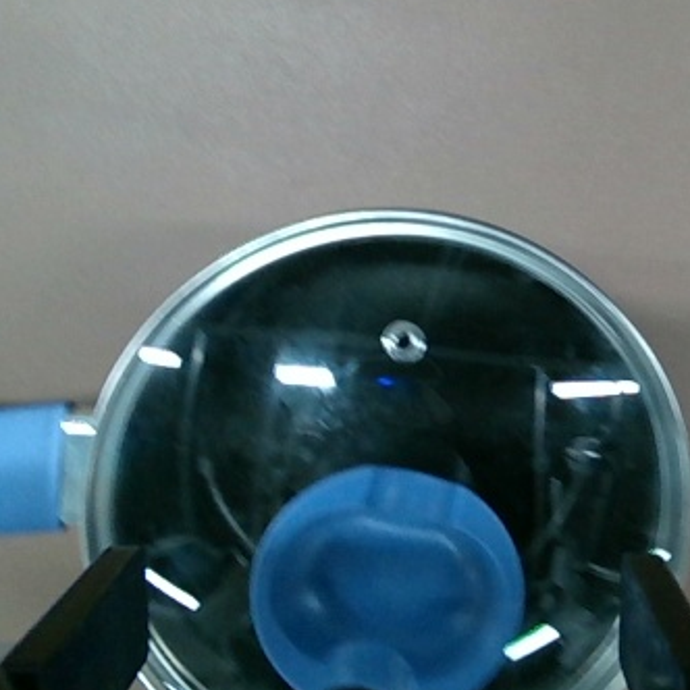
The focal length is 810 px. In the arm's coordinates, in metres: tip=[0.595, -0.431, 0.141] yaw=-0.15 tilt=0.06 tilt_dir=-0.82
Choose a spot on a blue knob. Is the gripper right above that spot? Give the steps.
Blue knob: pixel (383, 591)
Going straight down, the gripper lands at: (387, 537)
Error right in the image ≈ -0.001 m
Error up in the image ≈ -0.012 m
Image right, in the arm's axes = (cos(yaw), sin(yaw)) = (cos(-0.15), sin(-0.15)) = (0.989, -0.149)
Image up, in the arm's axes = (-sin(yaw), cos(yaw)) = (0.149, 0.989)
Move = error right * image right + error up * image up = -0.001 * (0.989, -0.149) + (-0.012) * (0.149, 0.989) = (-0.003, -0.012) m
Goal = tip + move = (0.595, -0.431) + (-0.003, -0.012) = (0.592, -0.443) m
Distance to move = sqrt((-0.003)^2 + (-0.012)^2) = 0.012 m
Lined up (within 0.02 m)? 0.012 < 0.02, so yes
